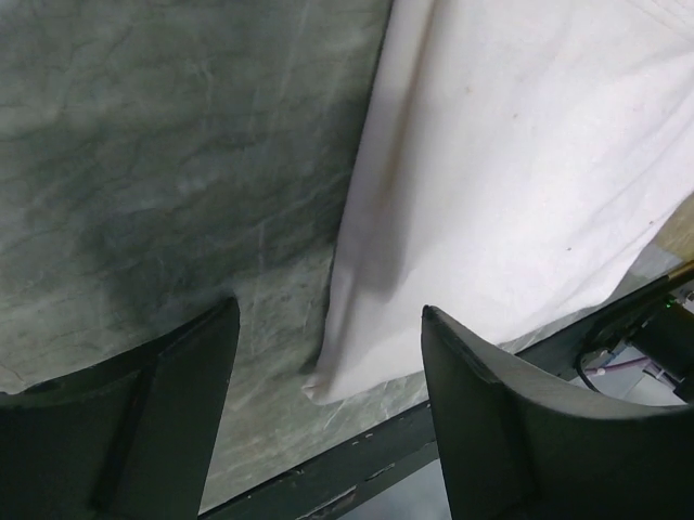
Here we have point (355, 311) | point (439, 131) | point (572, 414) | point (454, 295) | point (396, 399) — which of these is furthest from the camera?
point (396, 399)

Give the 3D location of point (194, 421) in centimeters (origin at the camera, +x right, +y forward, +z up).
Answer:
(-3.9, 10.9, -4.1)

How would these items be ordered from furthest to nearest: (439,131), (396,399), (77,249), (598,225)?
1. (396,399)
2. (598,225)
3. (439,131)
4. (77,249)

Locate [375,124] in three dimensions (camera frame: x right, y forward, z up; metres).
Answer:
(0.010, 0.135, 0.044)

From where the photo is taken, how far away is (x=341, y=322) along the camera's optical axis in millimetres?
178

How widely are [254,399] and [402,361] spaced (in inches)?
2.93

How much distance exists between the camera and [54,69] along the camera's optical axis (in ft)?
0.285

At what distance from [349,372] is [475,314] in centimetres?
7.4

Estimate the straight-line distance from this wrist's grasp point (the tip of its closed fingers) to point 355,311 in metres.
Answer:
0.026

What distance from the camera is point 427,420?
12.77 inches

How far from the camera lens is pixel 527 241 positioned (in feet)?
0.655

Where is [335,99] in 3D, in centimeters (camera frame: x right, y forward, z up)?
(-0.3, 12.3, 4.8)

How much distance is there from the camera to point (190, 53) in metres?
0.097

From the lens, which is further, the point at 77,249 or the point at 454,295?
the point at 454,295

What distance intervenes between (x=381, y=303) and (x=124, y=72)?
119mm

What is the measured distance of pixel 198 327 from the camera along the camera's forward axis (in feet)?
0.379

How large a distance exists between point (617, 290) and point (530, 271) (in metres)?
0.219

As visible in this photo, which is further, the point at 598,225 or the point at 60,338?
the point at 598,225

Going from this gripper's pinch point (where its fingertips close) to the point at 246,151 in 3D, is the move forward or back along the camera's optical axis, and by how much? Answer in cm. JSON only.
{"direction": "back", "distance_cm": 3.0}

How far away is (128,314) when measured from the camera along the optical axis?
0.435 ft

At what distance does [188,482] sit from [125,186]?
7.7 cm

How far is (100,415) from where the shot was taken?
68 millimetres

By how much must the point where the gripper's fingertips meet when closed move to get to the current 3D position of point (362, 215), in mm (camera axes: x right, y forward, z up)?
(12, 3, 35)

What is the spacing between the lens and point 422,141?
133 millimetres

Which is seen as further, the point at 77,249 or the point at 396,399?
the point at 396,399

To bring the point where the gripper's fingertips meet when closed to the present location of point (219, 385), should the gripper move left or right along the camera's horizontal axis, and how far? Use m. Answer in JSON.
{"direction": "left", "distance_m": 0.032}

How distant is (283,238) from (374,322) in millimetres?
59
